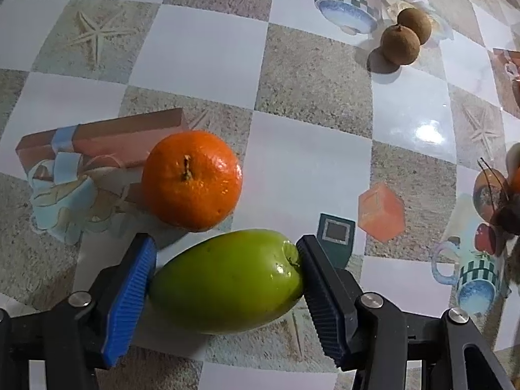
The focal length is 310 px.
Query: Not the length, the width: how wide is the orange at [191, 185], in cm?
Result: about 3.9 cm
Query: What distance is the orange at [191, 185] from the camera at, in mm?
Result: about 111 mm
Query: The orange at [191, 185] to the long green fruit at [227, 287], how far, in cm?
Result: about 3.8 cm
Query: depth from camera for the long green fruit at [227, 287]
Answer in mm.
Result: about 93 mm
